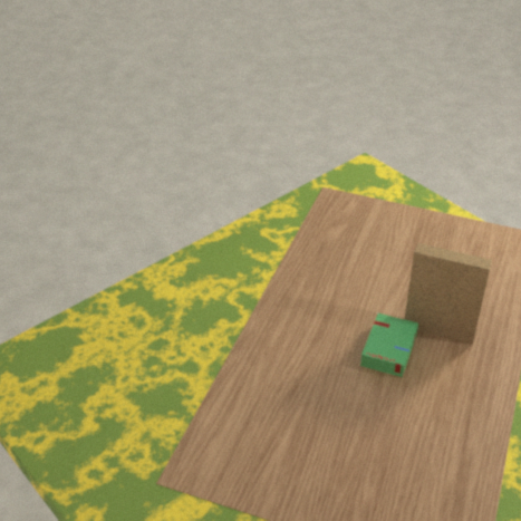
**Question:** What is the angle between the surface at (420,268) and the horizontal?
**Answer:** Approx. 90 degrees.

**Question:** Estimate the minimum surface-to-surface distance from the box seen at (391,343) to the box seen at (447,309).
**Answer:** Approx. 7 millimetres.

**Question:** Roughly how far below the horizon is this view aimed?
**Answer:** Approx. 41 degrees.

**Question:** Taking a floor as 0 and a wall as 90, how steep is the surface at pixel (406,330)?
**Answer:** Approx. 0 degrees.

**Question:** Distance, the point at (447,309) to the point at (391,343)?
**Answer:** Approx. 81 millimetres.

